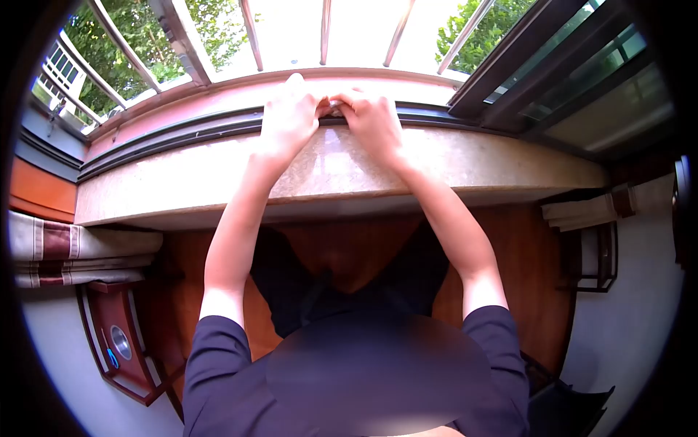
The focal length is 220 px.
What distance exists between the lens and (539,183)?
425mm

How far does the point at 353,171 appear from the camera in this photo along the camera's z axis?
36.6 centimetres

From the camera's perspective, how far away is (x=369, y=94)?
29.6cm

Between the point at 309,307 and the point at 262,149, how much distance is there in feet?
1.402

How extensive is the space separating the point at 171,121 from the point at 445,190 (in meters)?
0.584

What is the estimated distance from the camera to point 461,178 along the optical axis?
39.0cm

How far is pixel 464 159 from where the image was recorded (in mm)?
397

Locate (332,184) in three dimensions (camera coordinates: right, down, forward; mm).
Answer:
(-28, -48, 360)

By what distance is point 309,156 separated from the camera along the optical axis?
1.185ft

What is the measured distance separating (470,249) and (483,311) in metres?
0.101

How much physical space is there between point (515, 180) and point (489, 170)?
9.3 centimetres

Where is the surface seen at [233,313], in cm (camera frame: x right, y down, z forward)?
(-17.5, 14.8, 27.8)

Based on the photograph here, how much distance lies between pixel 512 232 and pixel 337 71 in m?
1.142

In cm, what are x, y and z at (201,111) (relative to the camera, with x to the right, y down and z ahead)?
(-31.1, -21.5, 35.4)

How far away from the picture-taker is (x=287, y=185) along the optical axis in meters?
0.351

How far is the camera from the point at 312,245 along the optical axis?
0.979 metres

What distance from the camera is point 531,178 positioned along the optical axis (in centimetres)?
42.1
